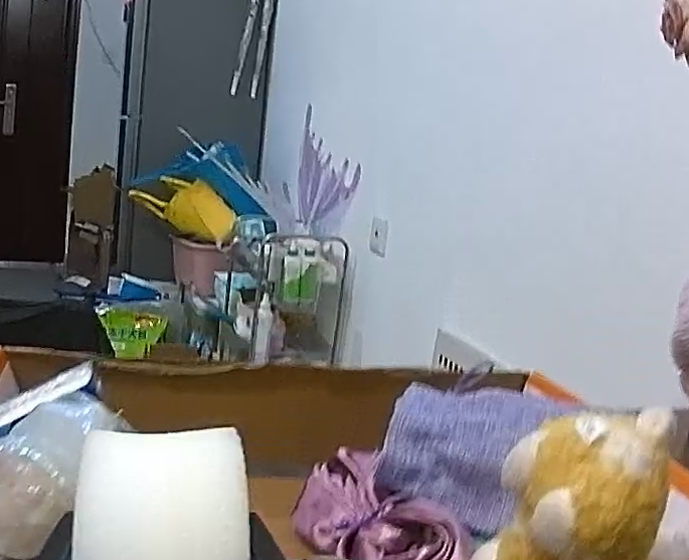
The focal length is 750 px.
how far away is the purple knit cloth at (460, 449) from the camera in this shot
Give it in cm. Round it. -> Estimated at 33 centimeters.
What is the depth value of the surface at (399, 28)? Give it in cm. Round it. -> Roughly 183 centimeters from the viewpoint.
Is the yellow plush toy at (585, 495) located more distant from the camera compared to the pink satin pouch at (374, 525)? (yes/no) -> no
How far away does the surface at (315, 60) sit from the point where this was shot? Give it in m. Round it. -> The camera is 2.43 meters from the surface at (315, 60).
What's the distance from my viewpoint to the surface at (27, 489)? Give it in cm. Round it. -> Roughly 22 centimeters.
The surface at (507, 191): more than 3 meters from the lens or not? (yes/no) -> no
